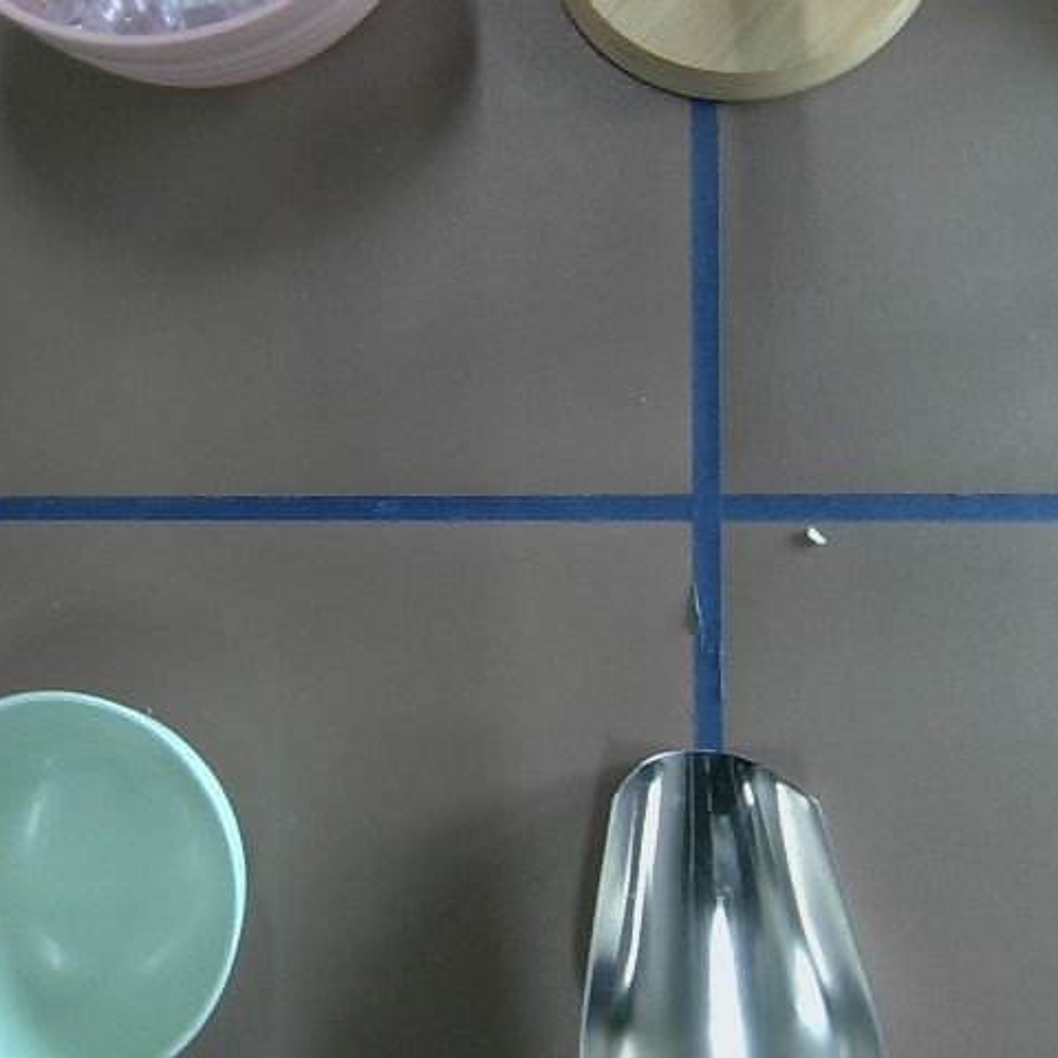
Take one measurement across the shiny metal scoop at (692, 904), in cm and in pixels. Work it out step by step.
Real span ≈ 8.3 cm
Opposite edges: (598, 904), (845, 904)
Apparent span = 845 − 598 = 247 px
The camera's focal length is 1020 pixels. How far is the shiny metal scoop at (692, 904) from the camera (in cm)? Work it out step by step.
Depth = focal length × real span ÷ apparent span = 1020 × 8.3 ÷ 247 = 34.3 cm
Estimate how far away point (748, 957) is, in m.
0.341
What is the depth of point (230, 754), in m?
0.398
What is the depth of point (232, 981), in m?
0.391
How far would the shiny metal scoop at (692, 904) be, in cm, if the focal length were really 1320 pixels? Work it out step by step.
Depth = focal length × real span ÷ apparent span = 1320 × 8.3 ÷ 247 = 44.4 cm
